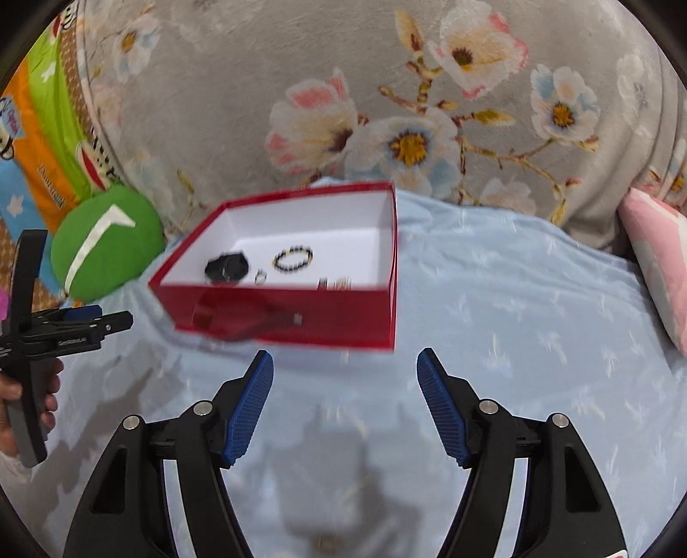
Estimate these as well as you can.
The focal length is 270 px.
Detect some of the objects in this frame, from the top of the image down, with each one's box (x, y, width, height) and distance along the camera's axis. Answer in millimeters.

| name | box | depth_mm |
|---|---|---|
| red box | [149, 183, 248, 167] | 240 |
| black watch | [205, 252, 44, 31] | 395 |

